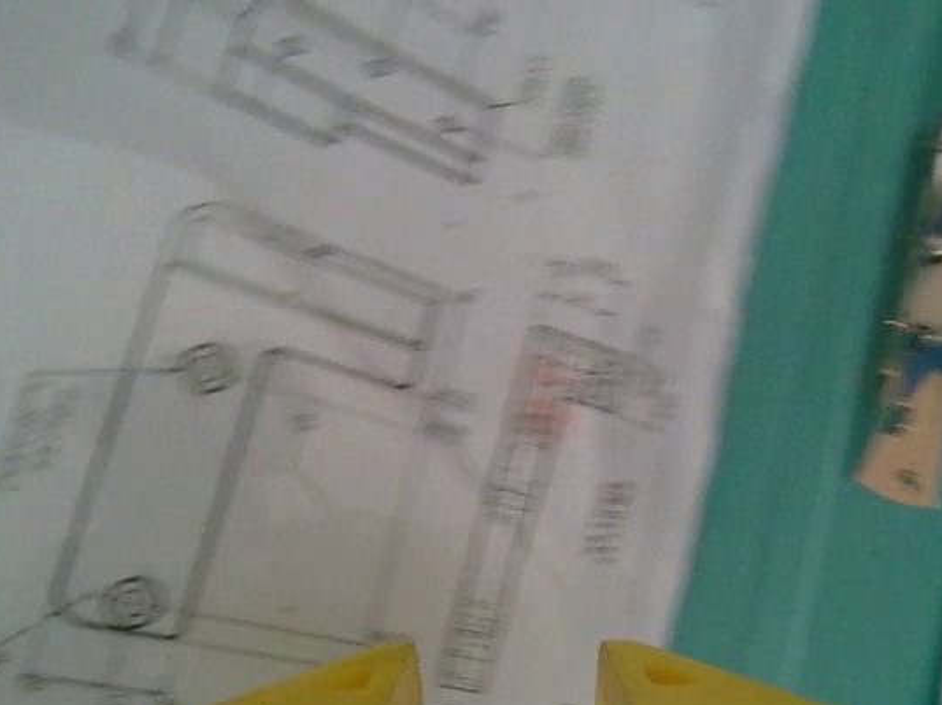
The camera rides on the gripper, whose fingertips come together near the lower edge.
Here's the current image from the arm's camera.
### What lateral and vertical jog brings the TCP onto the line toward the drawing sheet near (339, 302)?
Left: 1.2 inches, up: 1.4 inches

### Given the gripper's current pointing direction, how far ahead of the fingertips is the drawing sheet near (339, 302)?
Around 2.2 inches

